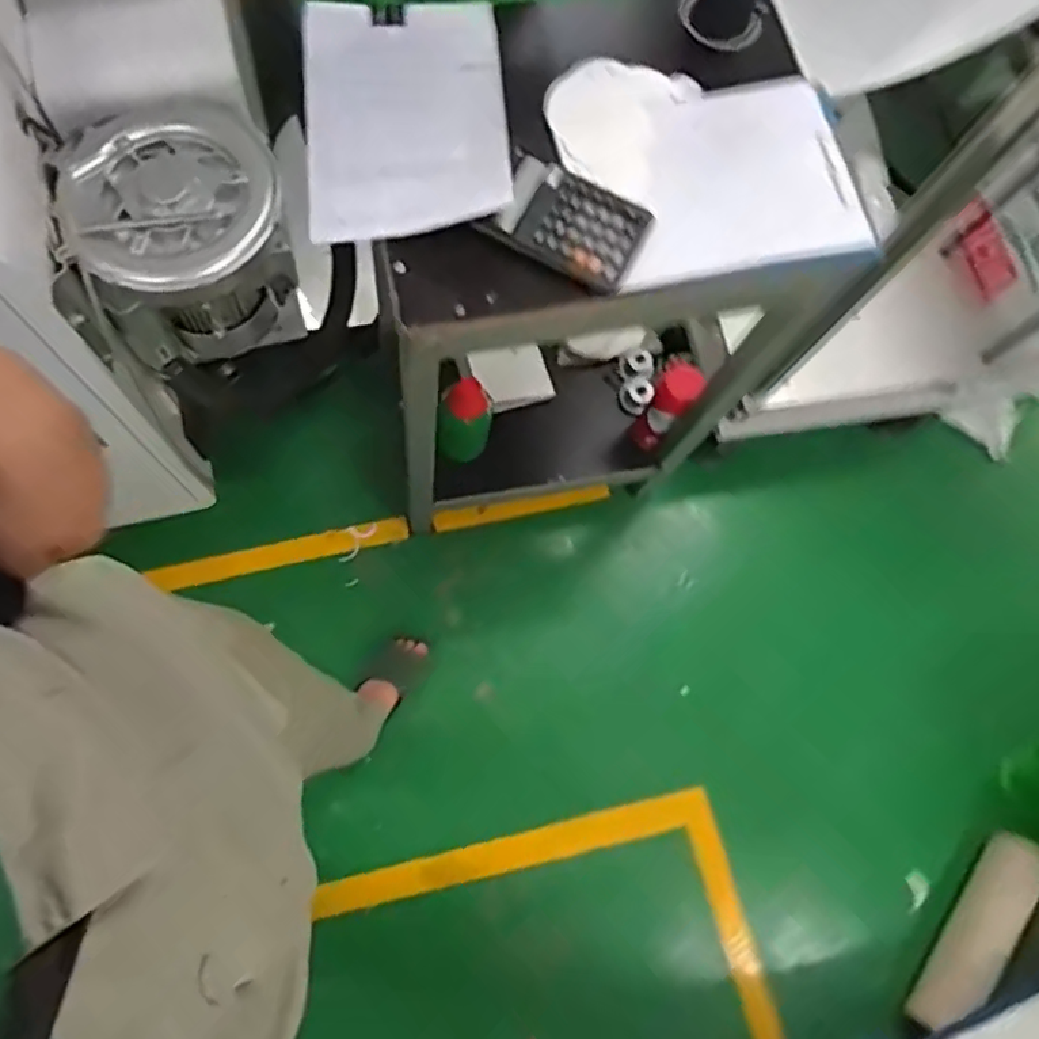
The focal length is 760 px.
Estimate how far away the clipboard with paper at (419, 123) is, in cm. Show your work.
Opposite edges: (407, 6), (407, 236)
Actual size: about 24.5 cm
Size in pixels = 236 - 6 = 230 px
Distance = focal length * actual size / size in pixels = 760 * 24.5 / 230 = 81.0 cm
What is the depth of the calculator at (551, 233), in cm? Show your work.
Opposite edges: (477, 221), (616, 292)
Actual size: about 16.0 cm
Size in pixels = sqrt((616 - 477)^2 + (292 - 221)^2) = 156 px
Distance = focal length * actual size / size in pixels = 760 * 16.0 / 156 = 77.9 cm
